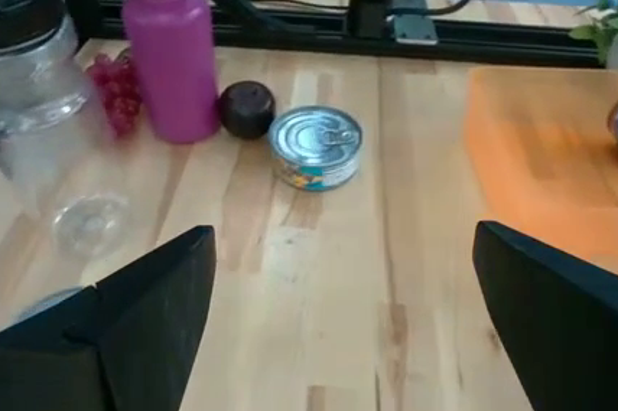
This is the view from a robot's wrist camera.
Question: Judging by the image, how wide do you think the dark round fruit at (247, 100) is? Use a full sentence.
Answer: The true width of the dark round fruit at (247, 100) is 5.4 centimeters.

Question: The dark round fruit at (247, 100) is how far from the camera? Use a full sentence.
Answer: From the lens, the dark round fruit at (247, 100) is about 44.4 centimeters away.

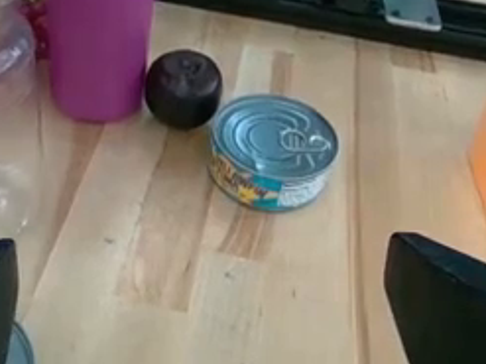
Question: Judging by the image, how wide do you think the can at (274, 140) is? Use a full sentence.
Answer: The true width of the can at (274, 140) is 8.1 centimeters.

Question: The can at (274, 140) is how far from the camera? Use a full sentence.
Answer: From the lens, the can at (274, 140) is about 42.6 centimeters away.

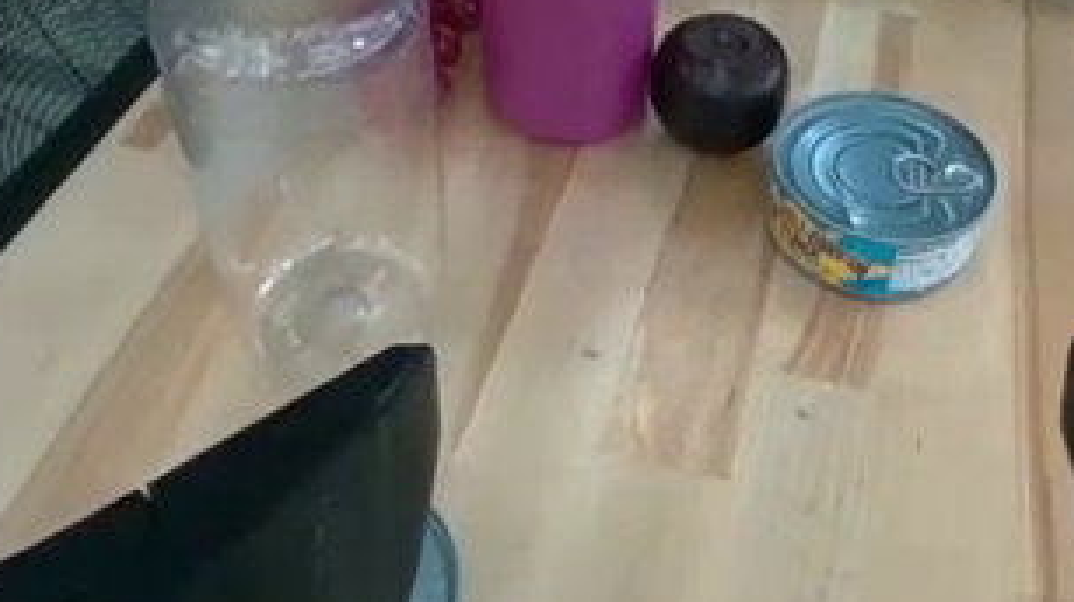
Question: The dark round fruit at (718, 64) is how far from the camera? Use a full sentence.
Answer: From the lens, the dark round fruit at (718, 64) is about 44.9 centimeters away.

